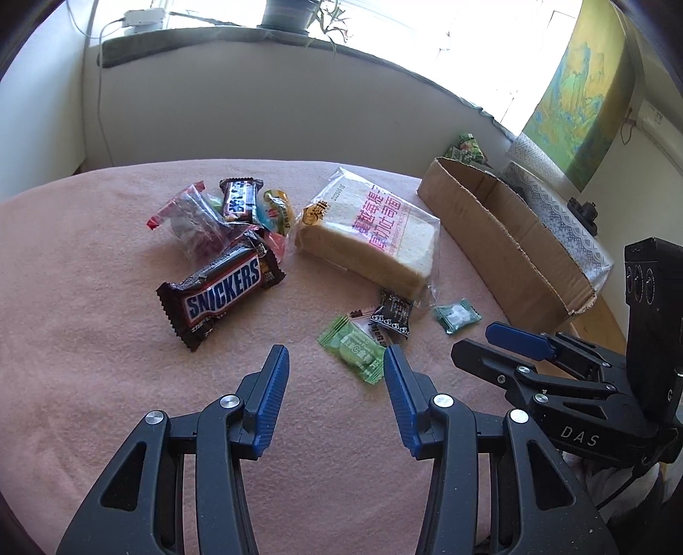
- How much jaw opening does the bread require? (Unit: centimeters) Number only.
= 10.3
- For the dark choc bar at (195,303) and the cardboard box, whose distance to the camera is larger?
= cardboard box
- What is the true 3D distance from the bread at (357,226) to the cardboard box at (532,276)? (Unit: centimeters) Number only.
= 16.5
